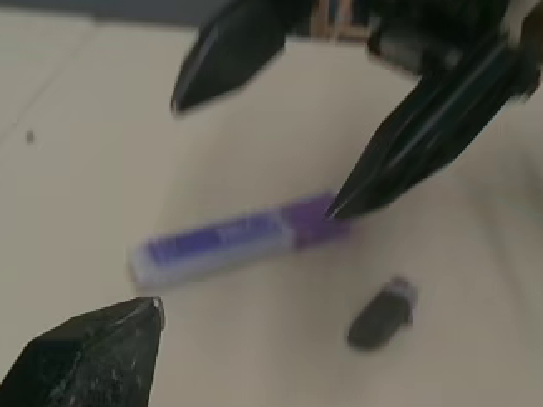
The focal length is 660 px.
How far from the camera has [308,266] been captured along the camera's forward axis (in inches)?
13.09

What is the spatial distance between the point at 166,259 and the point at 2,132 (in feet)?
0.653

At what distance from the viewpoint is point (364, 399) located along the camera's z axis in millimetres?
266

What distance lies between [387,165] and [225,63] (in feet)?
0.242

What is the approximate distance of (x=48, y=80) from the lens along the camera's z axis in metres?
0.523

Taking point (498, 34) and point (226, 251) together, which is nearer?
point (498, 34)

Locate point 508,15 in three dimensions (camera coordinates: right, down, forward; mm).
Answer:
(74, -58, 203)

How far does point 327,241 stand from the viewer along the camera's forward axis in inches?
13.68

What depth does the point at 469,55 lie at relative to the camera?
20.0 centimetres

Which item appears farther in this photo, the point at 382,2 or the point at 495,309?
the point at 495,309

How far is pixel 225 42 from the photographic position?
22.5 cm

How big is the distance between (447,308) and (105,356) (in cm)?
25.0

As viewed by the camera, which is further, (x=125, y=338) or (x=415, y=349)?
(x=415, y=349)

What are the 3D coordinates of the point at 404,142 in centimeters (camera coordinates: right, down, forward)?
(3.9, -1.7, 18.9)

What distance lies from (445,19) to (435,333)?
145 millimetres

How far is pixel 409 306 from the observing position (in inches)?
11.27

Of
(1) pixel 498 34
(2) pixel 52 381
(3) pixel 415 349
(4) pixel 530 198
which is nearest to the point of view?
(2) pixel 52 381

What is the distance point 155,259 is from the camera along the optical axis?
0.328m

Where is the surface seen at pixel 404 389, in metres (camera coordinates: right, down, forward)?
(0.056, 0.078, 0.269)

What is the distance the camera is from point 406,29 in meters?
0.222

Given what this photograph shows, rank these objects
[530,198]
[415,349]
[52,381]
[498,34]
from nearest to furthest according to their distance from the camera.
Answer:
1. [52,381]
2. [498,34]
3. [415,349]
4. [530,198]

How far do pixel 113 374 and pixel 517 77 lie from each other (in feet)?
0.535
